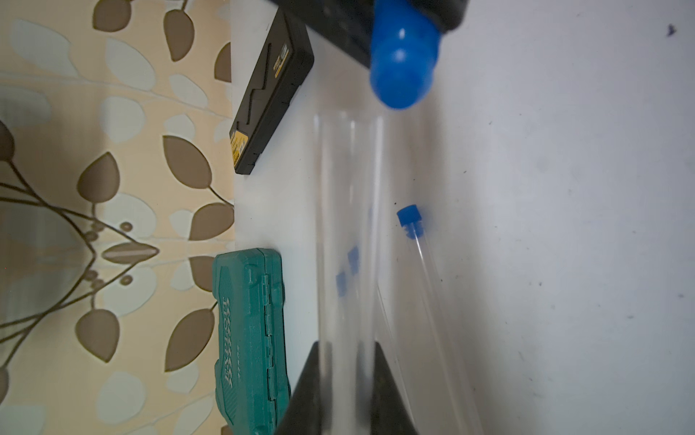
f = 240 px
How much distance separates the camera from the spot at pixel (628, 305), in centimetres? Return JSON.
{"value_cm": 10.1}
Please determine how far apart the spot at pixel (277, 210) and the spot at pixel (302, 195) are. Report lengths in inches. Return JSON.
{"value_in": 2.8}
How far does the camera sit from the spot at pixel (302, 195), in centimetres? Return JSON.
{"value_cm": 30.3}
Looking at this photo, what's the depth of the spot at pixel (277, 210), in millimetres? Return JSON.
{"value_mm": 356}
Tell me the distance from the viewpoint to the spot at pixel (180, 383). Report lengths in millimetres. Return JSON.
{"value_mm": 457}
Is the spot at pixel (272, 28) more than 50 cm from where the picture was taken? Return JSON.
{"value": false}
